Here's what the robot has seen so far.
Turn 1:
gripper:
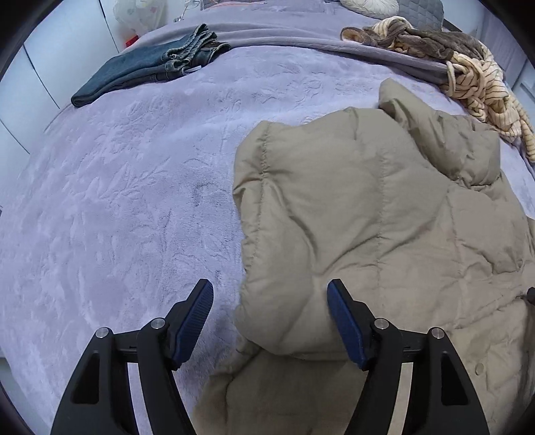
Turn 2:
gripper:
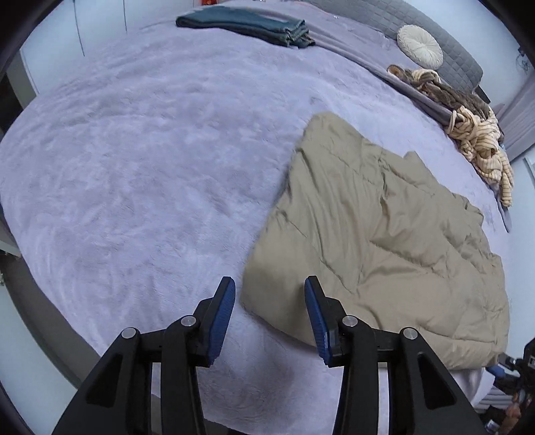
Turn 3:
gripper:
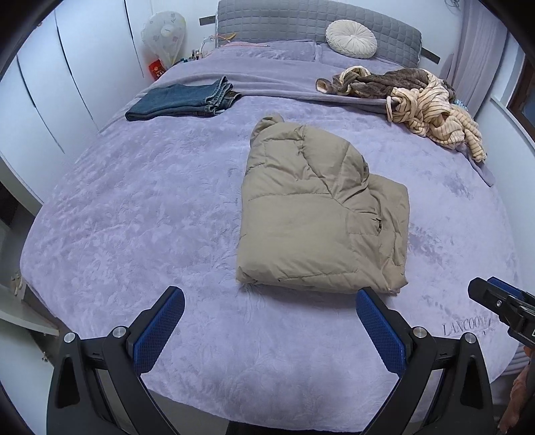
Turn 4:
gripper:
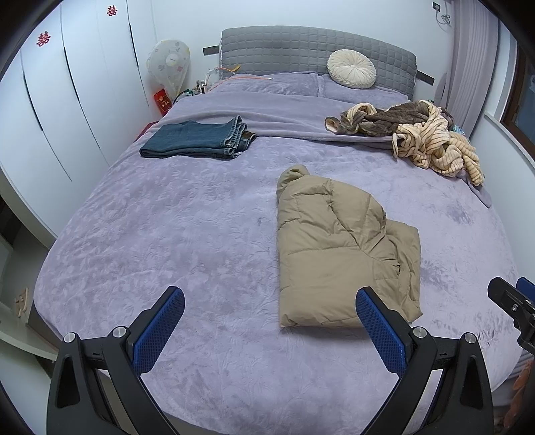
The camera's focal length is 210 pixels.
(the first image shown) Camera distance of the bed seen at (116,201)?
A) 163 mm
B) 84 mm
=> A
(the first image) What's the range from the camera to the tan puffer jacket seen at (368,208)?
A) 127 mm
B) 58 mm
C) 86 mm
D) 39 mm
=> A
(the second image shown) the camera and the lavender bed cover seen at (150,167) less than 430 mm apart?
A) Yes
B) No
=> A
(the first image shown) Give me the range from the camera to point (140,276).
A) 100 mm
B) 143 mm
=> B
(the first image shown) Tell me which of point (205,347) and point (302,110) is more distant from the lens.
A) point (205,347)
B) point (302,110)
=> B
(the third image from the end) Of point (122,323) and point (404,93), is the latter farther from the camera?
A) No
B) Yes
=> B
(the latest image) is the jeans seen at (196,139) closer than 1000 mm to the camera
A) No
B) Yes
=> B
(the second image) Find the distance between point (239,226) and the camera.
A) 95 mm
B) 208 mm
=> B
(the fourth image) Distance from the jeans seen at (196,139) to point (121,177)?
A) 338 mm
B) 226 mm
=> A
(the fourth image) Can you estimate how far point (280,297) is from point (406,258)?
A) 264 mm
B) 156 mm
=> A
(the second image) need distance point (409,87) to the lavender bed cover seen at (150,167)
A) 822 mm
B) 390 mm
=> A
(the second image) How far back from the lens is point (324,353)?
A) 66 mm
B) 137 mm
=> A
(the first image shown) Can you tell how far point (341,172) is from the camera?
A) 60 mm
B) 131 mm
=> B
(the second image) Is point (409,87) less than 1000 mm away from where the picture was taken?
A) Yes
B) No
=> A
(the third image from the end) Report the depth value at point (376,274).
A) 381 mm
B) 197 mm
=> B
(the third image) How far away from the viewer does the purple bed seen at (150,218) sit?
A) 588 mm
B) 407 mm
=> B
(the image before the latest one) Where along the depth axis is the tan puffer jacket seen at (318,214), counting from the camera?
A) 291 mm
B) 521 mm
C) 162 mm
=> A
